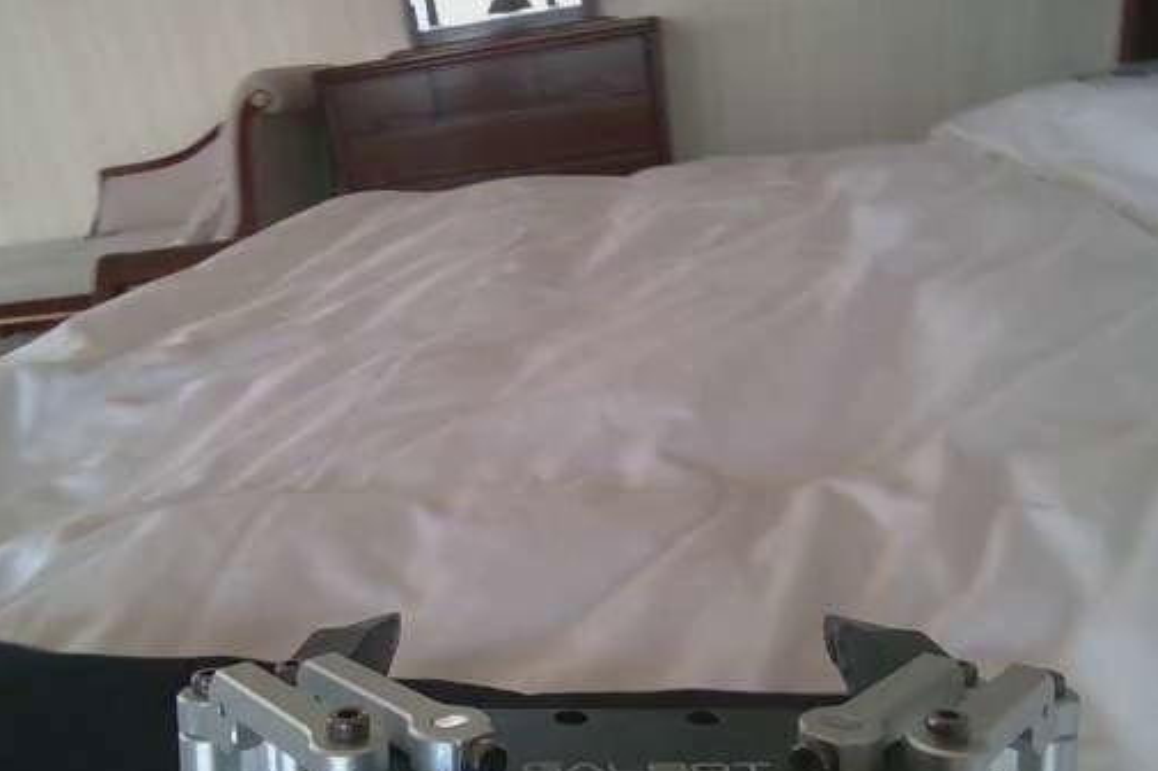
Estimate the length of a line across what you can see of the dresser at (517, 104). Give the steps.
Physical size ≈ 112.7 cm
Opposite edges: (328, 123), (664, 91)
Apparent size = √((664 − 328)² + (123 − 91)²) = 338 px
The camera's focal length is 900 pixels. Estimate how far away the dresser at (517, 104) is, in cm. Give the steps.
Depth = focal length × physical size / apparent size = 900 × 112.7 / 338 = 300.1 cm
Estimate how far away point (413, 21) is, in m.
3.250
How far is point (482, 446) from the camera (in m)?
0.549
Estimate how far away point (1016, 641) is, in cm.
33.2
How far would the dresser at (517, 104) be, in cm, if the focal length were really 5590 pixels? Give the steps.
Depth = focal length × physical size / apparent size = 5590 × 112.7 / 338 = 1863.9 cm
